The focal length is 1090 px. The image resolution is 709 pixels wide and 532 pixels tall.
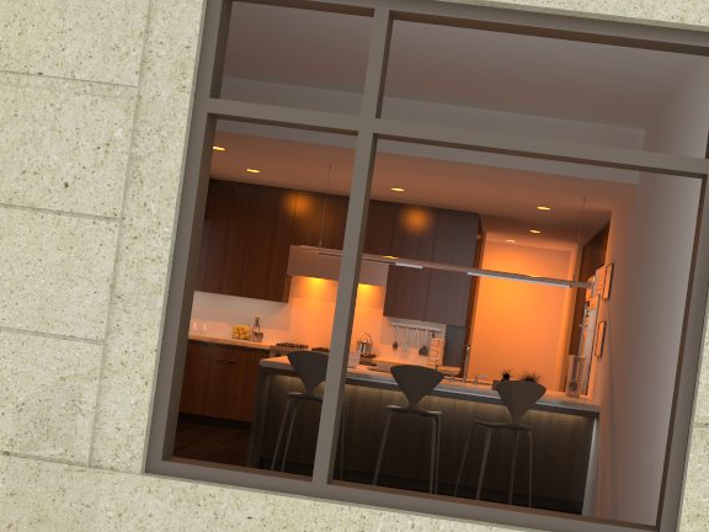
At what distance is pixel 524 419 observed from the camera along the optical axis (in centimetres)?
873

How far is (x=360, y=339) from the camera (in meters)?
11.7

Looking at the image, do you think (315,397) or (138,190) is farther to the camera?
(315,397)

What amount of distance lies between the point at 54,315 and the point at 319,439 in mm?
1269

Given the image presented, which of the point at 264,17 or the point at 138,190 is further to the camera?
the point at 264,17

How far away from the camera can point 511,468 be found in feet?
28.3

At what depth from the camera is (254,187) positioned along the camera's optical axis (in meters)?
11.9

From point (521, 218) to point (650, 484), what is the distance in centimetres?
638

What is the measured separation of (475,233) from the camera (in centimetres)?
1154

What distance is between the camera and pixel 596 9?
180 inches

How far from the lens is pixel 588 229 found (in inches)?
459

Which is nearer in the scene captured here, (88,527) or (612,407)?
(88,527)

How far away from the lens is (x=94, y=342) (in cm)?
486

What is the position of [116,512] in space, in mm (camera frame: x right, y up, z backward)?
(-1026, -1069, -4788)

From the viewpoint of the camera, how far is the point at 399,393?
29.1ft

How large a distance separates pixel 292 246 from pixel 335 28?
5540 mm

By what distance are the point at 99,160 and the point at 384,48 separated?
1.33 metres

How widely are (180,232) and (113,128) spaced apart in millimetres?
524

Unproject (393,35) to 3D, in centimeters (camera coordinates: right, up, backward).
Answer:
(23, 132, -633)

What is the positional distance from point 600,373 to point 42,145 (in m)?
5.25

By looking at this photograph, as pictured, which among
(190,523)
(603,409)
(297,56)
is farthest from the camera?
(603,409)

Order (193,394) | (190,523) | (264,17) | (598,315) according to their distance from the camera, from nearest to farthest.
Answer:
1. (190,523)
2. (264,17)
3. (598,315)
4. (193,394)

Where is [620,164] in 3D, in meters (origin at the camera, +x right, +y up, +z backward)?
(1.14, 0.44, -4.64)
